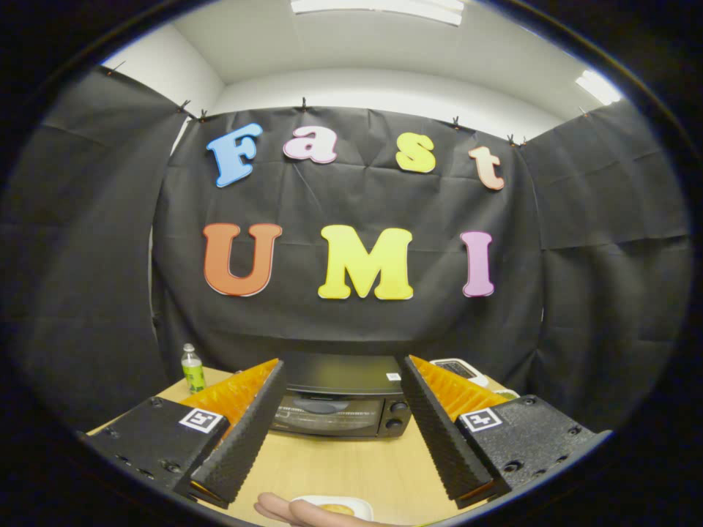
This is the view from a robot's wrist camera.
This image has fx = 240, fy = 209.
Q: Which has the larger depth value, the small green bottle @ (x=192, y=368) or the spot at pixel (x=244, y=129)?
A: The spot at pixel (x=244, y=129)
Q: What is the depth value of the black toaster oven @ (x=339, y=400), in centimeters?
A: 39.2 centimeters
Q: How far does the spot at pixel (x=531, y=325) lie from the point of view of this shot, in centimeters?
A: 85.9 centimeters
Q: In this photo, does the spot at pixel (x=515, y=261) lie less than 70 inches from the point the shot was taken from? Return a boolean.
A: True
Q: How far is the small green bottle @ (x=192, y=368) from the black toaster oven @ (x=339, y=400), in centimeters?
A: 41.5 centimeters
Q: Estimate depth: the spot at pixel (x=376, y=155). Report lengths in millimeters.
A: 945 millimeters
